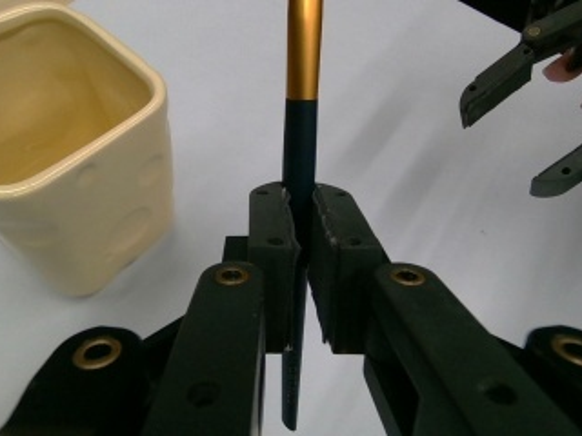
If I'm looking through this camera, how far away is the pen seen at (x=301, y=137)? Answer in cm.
9.9 centimeters
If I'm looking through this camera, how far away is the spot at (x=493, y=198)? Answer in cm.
31.6 centimeters
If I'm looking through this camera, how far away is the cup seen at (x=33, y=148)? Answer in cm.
20.6 centimeters
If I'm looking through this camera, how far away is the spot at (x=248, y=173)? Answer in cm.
27.5 centimeters
